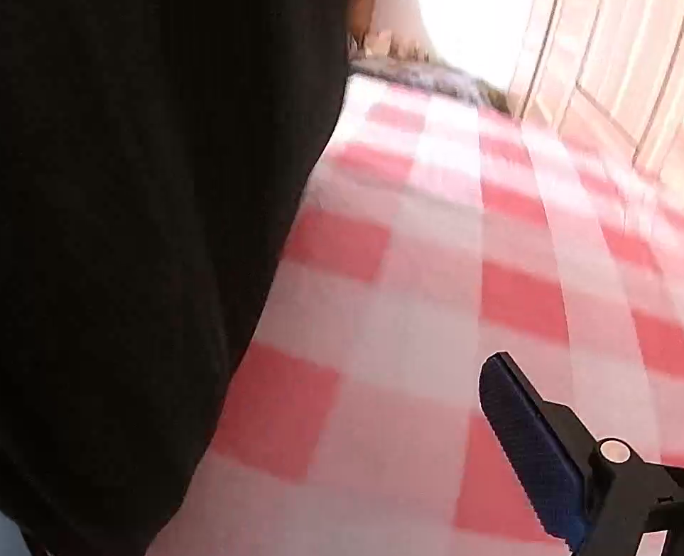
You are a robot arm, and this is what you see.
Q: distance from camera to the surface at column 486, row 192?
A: roughly 13.2 inches
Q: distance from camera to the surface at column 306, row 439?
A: roughly 6.4 inches
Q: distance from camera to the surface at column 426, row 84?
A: roughly 53.2 inches
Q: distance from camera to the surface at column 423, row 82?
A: roughly 54.2 inches
